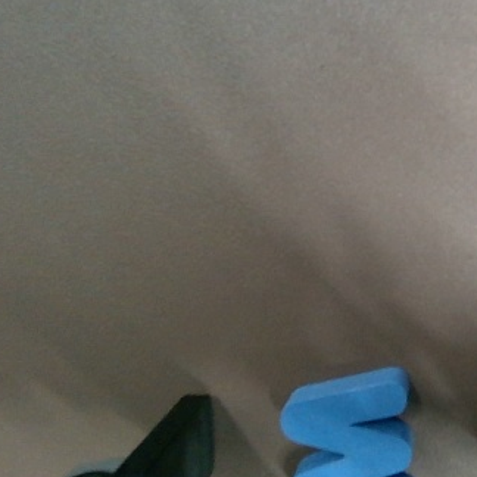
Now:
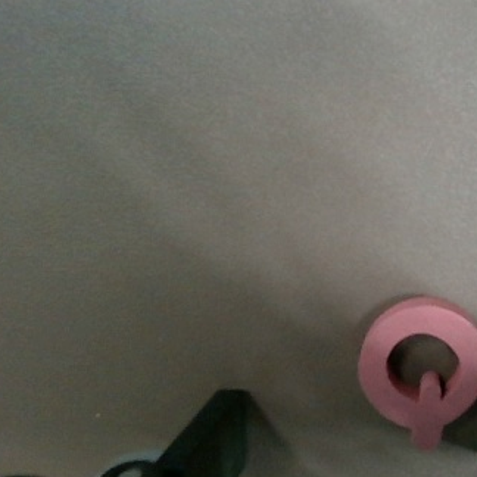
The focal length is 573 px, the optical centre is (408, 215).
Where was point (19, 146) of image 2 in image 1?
[254, 456]
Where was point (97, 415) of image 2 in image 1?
out of view
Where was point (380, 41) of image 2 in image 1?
out of view
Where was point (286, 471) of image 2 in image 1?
out of view
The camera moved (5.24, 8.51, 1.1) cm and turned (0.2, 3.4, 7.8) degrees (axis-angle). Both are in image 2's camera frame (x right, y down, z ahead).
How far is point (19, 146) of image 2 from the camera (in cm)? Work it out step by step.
In image 1: (254, 456)
Lens distortion: small
Without the rotation = (254, 456) rotated by (-0.2, -3.4, -7.8) degrees = (252, 484)
Shift in y = 484 - 146 = 338 px
Pixels from centre = 484 - 215 = 269 px
Depth = (focal length × move down - pixels from centre × move ahead) / shift = (573 × 8.51 - 269 × 1.1) / 338 = (4876.23 - 295.9) / 338 = 4580.33 / 338 = 13.6 cm
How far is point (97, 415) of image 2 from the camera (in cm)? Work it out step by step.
In image 1: out of view, so can't triangulate
Estimated depth ≈ 14.6 cm
